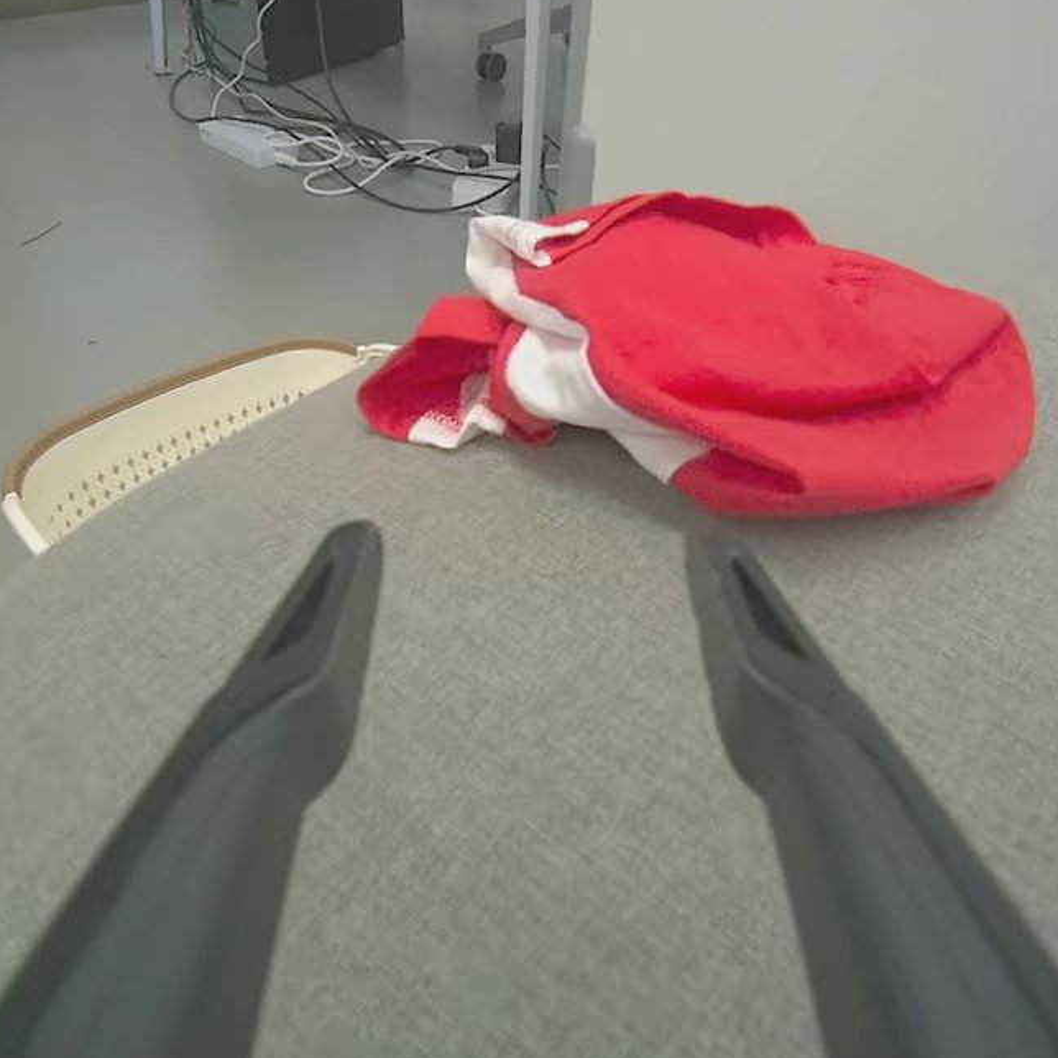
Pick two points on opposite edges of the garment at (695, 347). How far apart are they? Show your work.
Actual span: about 18.2 cm
Edges: (469, 297), (1032, 422)
Apparent span = sqrt((1032 - 469)^2 + (422 - 297)^2) = 577 px
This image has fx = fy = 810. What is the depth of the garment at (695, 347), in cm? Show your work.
Depth = focal length * actual span / apparent span = 810 * 18.2 / 577 = 25.5 cm
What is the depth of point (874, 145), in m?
0.711
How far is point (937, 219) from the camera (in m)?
0.699
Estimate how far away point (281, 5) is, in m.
1.541
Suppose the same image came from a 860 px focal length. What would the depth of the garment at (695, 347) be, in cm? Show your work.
Depth = focal length * actual span / apparent span = 860 * 18.2 / 577 = 27.1 cm
